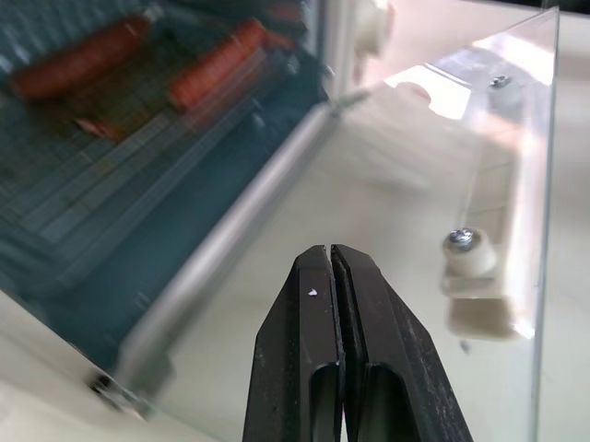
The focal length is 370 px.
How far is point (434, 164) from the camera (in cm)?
27.9
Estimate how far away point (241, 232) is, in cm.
22.9
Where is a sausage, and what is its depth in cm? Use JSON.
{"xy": [70, 68], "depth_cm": 22.7}
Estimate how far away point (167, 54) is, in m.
0.244
